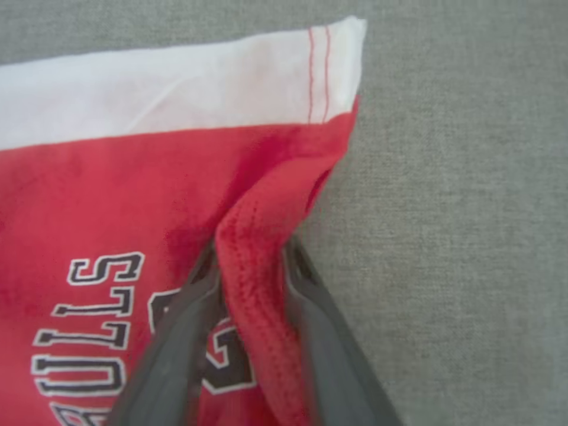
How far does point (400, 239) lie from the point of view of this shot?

9.9 centimeters

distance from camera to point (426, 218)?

10.0 centimeters

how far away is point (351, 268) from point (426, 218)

3.1 centimeters

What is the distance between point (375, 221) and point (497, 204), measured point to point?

4.2 centimeters

